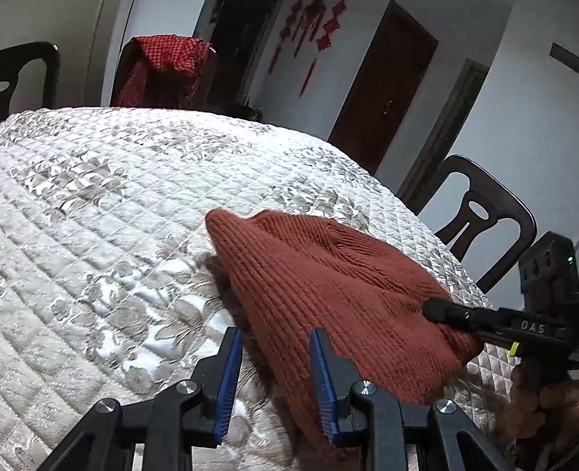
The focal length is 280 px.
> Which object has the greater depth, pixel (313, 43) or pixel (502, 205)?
pixel (313, 43)
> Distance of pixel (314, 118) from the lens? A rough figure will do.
8 feet
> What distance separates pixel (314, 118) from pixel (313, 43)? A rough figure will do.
3 feet
